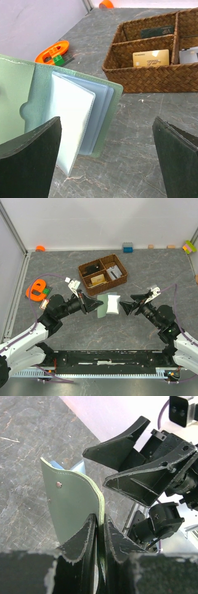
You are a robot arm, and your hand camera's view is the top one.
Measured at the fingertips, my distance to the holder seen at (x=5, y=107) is 11.2 centimeters.
